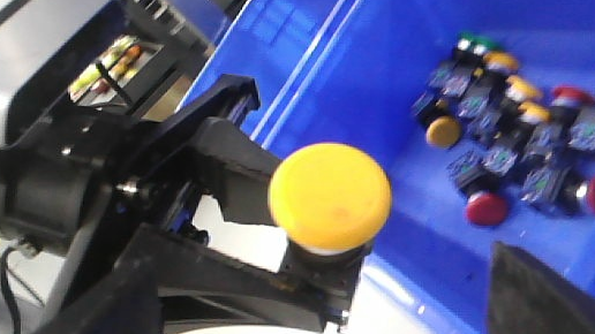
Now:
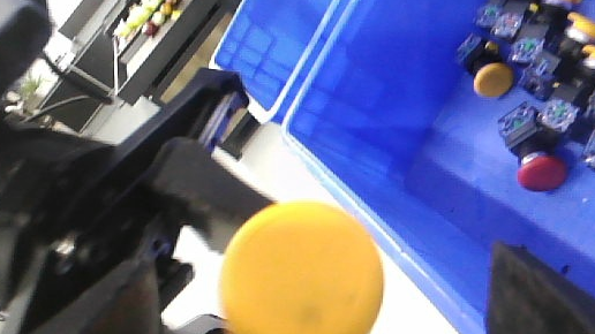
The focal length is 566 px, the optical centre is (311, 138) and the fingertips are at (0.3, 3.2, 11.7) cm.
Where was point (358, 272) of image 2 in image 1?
[374, 187]
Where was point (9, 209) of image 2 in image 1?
[84, 155]
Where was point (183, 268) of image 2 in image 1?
[201, 234]
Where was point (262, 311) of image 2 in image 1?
[306, 211]
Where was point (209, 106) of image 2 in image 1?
[229, 104]
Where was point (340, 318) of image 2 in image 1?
[362, 215]
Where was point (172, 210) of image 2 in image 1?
[200, 178]
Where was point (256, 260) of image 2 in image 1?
[300, 179]
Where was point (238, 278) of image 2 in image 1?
[287, 190]
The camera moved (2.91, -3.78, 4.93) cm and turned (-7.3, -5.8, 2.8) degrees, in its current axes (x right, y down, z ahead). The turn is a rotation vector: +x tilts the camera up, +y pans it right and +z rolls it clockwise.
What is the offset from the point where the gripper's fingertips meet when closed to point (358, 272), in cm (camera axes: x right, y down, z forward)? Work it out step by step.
Match in image 1: (374, 187)
Lens distortion: small
Without the rotation = (374, 187) rotated by (7.3, 5.8, -2.8) degrees = (433, 110)
Disparity in y = 110 - 272 = -162 px
Pixels from centre = 110 - 138 = -28 px
Depth = (focal length * move down - pixels from centre * move ahead) / disparity = (566 * (-3.78) - (-28) * 4.93) / (-162) = (-2139.48 - (-138.04)) / (-162) = -2001.44 / (-162) = 12.4 cm
Right of the camera = (x - centre x) * depth / focal length = (358 - 311) * 12.4 / 566 = 1.0 cm
Down from the camera = (y - centre y) * depth / focal length = (272 - 138) * 12.4 / 566 = 2.9 cm
From the fingertips = (right, down, depth) - fingertips = (1.0, 2.9, 12.4) - (0.3, 3.2, 11.7) = (0.7, -0.3, 0.7) cm
Between the fingers? maybe
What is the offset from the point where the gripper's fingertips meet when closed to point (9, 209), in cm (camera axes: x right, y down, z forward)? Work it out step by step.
Match in image 1: (84, 155)
Lens distortion: small
Without the rotation = (84, 155) rotated by (7.3, 5.8, -2.8) degrees = (147, 93)
Disparity in x = 147 - 9 = 138 px
Pixels from centre = 147 - 311 = -164 px
Depth = (focal length * move right - pixels from centre * move ahead) / disparity = (566 * 2.91 - (-164) * 4.93) / 138 = (1647.06 - (-808.52)) / 138 = 2455.58 / 138 = 17.8 cm
Right of the camera = (x - centre x) * depth / focal length = (9 - 311) * 17.8 / 566 = -9.5 cm
Down from the camera = (y - centre y) * depth / focal length = (209 - 138) * 17.8 / 566 = 2.2 cm
From the fingertips = (right, down, depth) - fingertips = (-9.5, 2.2, 17.8) - (0.3, 3.2, 11.7) = (-9.8, -1.0, 6.1) cm
Between the fingers? no
